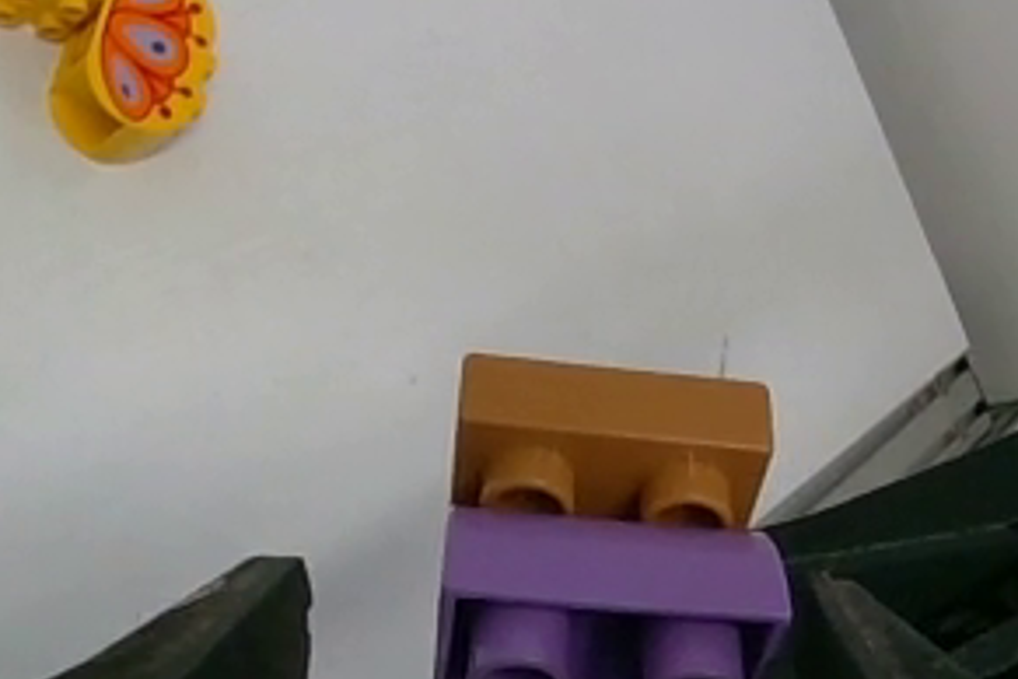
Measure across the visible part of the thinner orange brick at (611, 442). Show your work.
True size: about 3.2 cm
Edges: (454, 427), (771, 458)
Size in the image = sqrt((771 - 454)^2 + (458 - 427)^2) = 319 px
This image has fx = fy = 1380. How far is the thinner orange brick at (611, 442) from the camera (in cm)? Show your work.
Distance = focal length * true size / size in the image = 1380 * 3.2 / 319 = 13.8 cm
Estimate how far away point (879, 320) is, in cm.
77.1
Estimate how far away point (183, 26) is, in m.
0.46
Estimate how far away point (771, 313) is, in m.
0.70
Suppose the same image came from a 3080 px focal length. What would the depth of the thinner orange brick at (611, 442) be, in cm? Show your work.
Distance = focal length * true size / size in the image = 3080 * 3.2 / 319 = 30.9 cm
